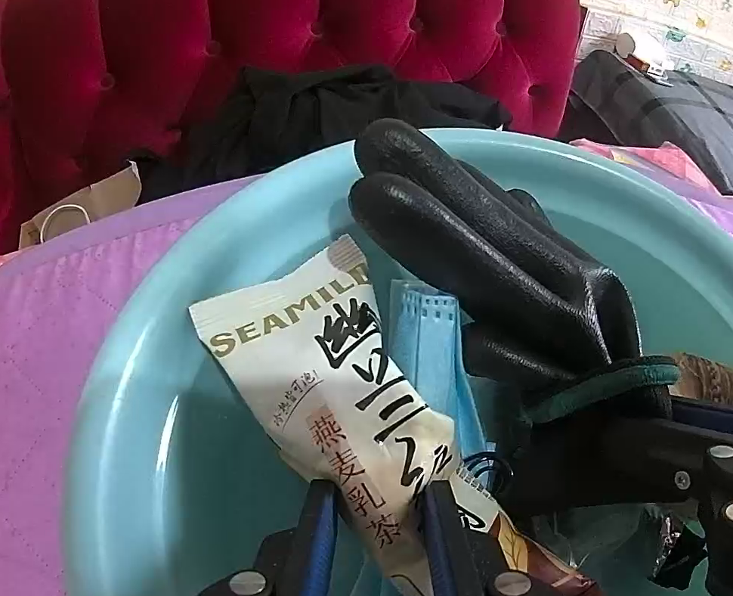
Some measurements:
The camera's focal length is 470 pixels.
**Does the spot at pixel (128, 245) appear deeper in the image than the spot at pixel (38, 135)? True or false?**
False

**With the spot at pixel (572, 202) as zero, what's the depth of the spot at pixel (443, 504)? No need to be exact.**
-9 centimeters

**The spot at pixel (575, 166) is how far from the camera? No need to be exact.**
18 centimeters

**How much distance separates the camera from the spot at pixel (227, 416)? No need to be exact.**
14 centimeters

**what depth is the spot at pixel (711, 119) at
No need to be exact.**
85 centimeters

